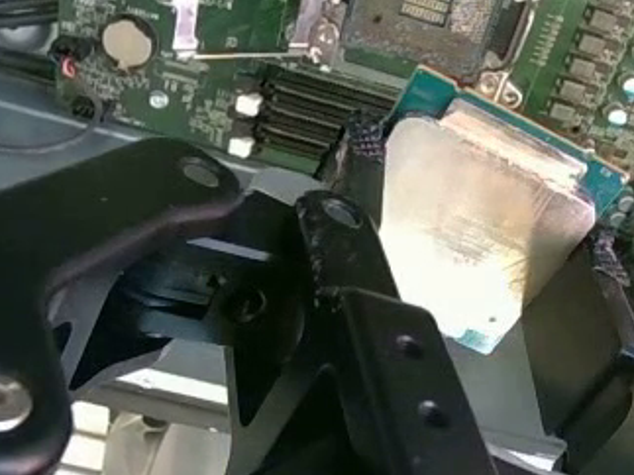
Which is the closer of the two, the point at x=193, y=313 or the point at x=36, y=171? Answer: The point at x=193, y=313.
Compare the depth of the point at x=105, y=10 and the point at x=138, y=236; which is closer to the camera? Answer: The point at x=138, y=236.
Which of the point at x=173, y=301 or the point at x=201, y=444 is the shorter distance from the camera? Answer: The point at x=173, y=301.
